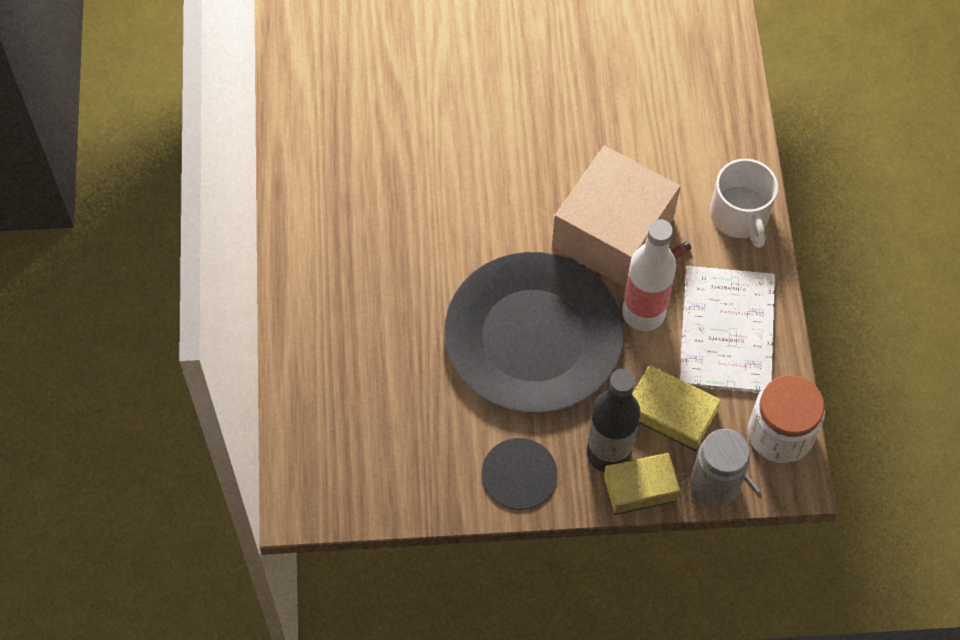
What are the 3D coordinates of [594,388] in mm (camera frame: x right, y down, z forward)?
(154, 92, 2419)

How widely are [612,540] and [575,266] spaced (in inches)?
26.40

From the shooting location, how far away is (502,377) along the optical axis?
2.44m

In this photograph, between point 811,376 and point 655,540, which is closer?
point 811,376

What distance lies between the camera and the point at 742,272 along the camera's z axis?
2.51 m

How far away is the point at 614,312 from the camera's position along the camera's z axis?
2472 mm

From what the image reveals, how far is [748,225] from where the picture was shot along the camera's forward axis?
2.51 m

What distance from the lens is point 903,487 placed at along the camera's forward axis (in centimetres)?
304.6

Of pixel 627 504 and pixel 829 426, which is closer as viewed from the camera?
pixel 627 504

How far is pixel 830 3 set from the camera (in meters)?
3.49

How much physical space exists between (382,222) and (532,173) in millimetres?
229

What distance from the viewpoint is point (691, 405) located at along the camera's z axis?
2.39m

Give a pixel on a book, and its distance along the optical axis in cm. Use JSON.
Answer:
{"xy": [727, 329], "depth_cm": 247.1}

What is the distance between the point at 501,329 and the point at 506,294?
5.4 cm

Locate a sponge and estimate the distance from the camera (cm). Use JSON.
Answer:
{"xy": [641, 484], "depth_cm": 233.8}

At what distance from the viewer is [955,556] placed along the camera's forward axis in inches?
117.81

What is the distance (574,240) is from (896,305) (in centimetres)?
94.6

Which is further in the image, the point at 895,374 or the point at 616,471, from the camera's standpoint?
the point at 895,374

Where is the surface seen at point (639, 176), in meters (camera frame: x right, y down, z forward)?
(0.220, -0.198, 2.484)
